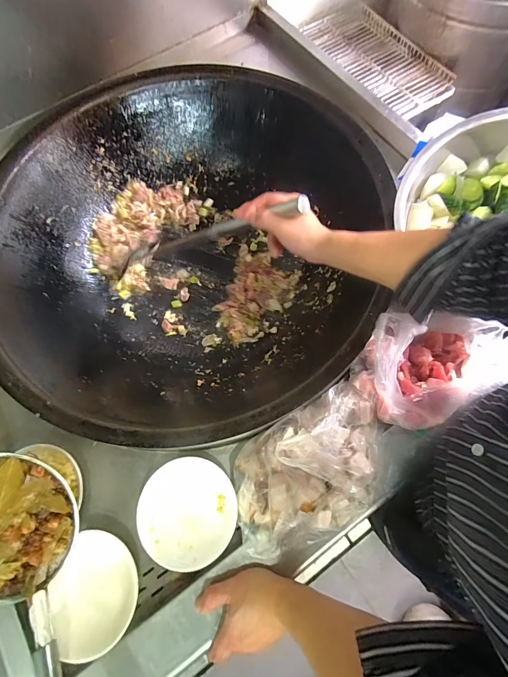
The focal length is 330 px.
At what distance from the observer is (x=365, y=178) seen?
2.225ft

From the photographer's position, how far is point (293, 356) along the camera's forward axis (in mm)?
650

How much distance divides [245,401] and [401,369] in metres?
0.27

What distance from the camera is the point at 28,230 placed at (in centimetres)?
73.7

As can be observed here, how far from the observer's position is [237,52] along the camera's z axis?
0.91m

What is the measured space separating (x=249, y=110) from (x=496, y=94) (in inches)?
37.26

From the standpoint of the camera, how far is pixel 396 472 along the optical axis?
1.707 ft

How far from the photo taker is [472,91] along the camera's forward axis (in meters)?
0.99

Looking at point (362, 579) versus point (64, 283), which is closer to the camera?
point (64, 283)

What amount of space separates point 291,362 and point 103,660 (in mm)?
496

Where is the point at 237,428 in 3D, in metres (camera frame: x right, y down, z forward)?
(-0.024, 0.135, 0.516)

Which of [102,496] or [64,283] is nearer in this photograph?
[102,496]

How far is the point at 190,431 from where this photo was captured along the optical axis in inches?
20.74

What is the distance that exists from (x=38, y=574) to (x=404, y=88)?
141.2 cm

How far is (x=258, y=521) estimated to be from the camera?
499mm

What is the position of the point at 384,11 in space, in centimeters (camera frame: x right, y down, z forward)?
(54.3, -135.5, 128.1)

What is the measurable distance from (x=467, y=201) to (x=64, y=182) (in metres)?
0.87

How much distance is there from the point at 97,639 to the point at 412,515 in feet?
1.62

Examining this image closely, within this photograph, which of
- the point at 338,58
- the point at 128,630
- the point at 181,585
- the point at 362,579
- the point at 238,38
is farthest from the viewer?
the point at 362,579

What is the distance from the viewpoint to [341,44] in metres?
1.04

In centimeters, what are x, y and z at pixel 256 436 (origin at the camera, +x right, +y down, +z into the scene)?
(0.6, 15.7, 54.9)

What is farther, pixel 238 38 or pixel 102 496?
pixel 238 38

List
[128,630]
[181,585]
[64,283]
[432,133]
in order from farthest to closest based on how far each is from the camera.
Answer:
1. [64,283]
2. [432,133]
3. [181,585]
4. [128,630]
